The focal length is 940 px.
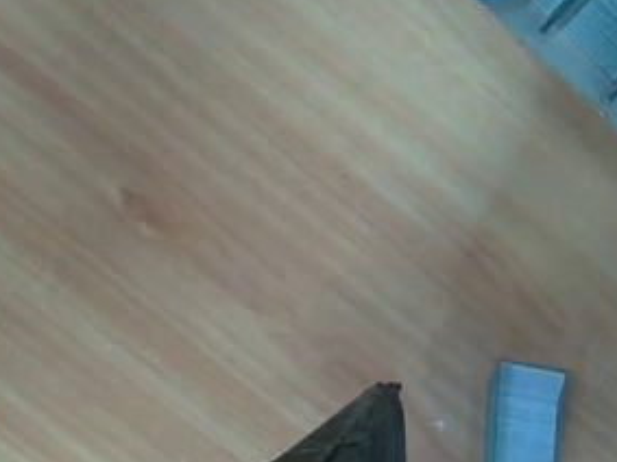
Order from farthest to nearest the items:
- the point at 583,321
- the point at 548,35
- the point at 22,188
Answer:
1. the point at 22,188
2. the point at 583,321
3. the point at 548,35

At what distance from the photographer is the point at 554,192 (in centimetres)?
14.1

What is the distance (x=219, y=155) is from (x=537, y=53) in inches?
2.36

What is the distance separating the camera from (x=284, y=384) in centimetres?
18.2

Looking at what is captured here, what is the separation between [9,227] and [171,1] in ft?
0.195

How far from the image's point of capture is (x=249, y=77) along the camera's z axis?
0.508 feet

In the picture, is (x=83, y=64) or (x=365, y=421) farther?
(x=83, y=64)

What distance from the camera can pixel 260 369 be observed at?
0.182 m

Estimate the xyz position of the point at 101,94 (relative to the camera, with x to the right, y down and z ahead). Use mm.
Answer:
(-32, -22, 168)

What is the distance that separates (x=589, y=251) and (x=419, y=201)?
28mm

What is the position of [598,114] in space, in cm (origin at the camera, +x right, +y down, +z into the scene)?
(4.2, -1.7, 13.3)

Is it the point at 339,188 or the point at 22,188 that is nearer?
the point at 339,188

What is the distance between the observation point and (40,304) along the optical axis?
0.197 metres

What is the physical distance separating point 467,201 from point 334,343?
4.0 cm

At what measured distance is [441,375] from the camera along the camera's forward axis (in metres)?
0.166

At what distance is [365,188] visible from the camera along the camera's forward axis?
15.5 cm

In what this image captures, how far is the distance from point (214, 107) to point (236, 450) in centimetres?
7.2

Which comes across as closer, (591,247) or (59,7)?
(591,247)

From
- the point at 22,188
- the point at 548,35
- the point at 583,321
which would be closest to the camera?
the point at 548,35

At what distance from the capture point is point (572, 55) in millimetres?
123

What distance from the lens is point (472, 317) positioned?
157mm

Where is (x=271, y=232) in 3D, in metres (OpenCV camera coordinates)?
(-0.005, 0.000, 0.167)

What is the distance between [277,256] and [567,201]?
2.07 inches
